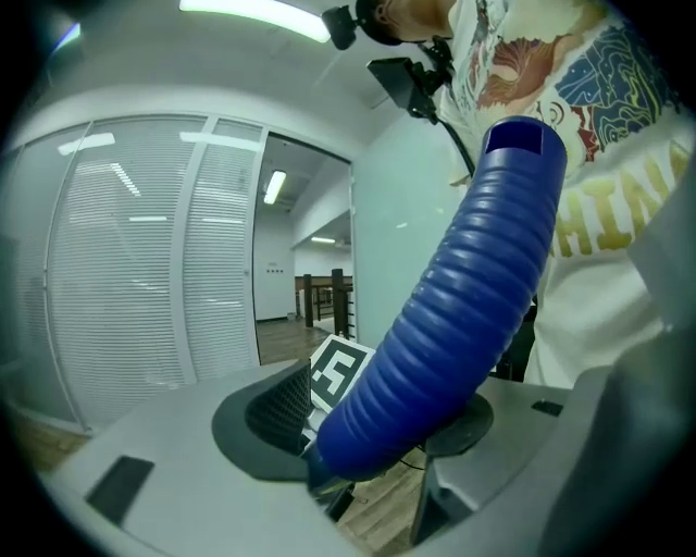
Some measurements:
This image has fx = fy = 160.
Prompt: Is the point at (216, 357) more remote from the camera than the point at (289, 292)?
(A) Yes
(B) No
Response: B

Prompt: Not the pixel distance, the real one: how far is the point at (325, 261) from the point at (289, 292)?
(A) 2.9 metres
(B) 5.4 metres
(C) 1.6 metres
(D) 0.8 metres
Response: C

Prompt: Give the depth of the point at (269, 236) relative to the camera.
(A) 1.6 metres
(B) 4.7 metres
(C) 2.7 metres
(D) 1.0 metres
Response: B

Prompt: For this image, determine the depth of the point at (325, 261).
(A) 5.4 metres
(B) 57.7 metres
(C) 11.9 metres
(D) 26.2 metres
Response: A

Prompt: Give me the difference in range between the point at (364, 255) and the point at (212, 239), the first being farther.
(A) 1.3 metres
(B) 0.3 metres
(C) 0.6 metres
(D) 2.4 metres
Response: C

